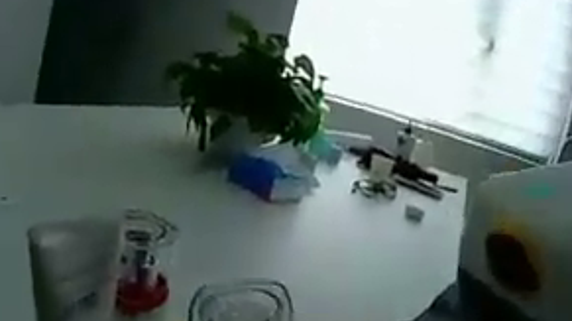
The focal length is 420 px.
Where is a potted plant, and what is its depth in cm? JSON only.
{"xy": [252, 95], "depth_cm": 99.0}
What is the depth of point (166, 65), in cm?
303.5
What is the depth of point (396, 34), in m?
2.31
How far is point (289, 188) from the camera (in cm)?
86.1
